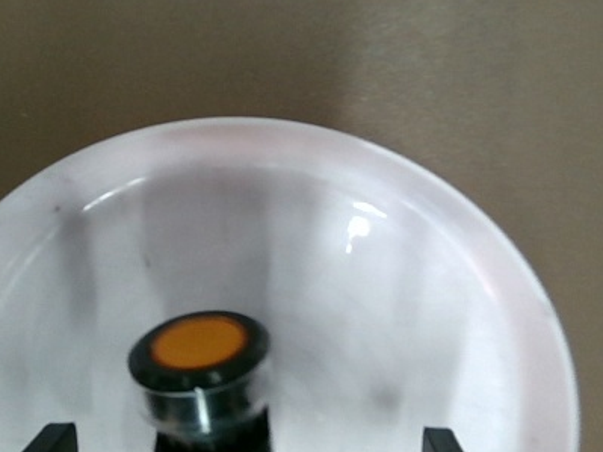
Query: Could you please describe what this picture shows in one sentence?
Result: A black and silver cylindrical object with an orange circle on top is in front of a shiny, pale round dish on a brown surface, with two dark gripper tips at the bottom edge.
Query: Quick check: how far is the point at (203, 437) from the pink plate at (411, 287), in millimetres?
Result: 69
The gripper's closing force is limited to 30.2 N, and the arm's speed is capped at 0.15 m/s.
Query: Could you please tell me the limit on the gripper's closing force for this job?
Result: The gripper's closing force is limited to 30.2 N.
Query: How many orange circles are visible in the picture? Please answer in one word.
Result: One
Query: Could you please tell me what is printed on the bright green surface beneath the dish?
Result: The surface beneath the dish is actually brown, not bright green, and no print is visible on it.
